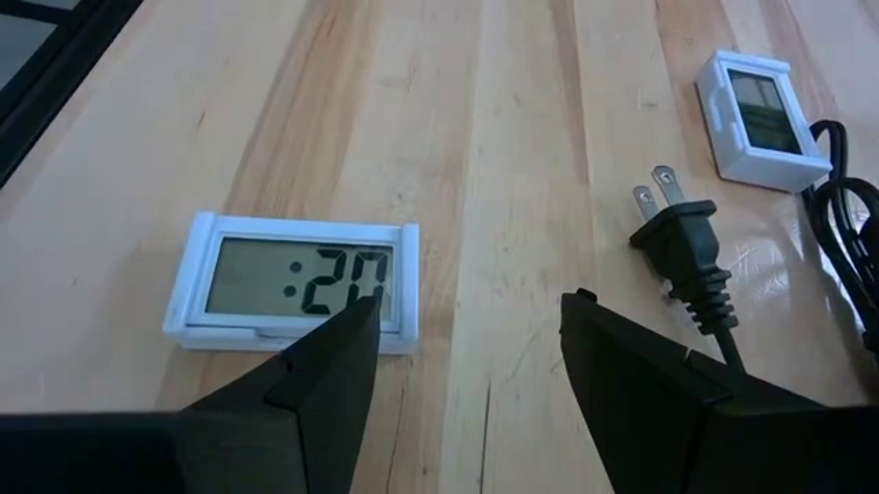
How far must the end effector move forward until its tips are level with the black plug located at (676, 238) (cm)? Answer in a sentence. Counting only the direction the gripper points, the black plug located at (676, 238) is ahead of the jaw tips by 3.6cm.
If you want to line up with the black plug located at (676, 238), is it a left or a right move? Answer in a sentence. In this image, the black plug located at (676, 238) sits on the gripper's right.
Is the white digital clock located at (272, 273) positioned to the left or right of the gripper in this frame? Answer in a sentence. Aligning the TCP with the white digital clock located at (272, 273) requires a shift to the left.
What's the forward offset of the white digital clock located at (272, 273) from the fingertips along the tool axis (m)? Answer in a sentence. In the gripper's forward direction, the gap from the tips to the white digital clock located at (272, 273) measures 0.015m.
